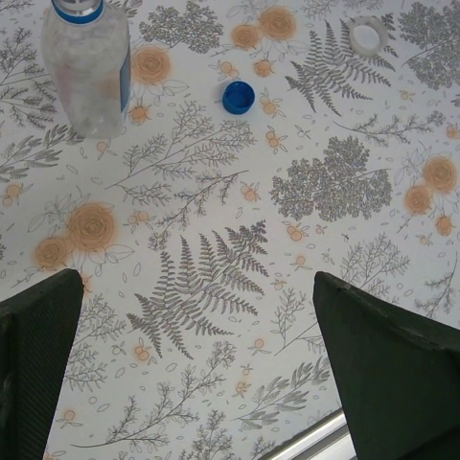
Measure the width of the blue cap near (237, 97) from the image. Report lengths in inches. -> 1.3 inches.
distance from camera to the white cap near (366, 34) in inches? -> 16.2 inches.
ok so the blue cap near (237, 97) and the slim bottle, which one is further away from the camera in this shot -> The blue cap.
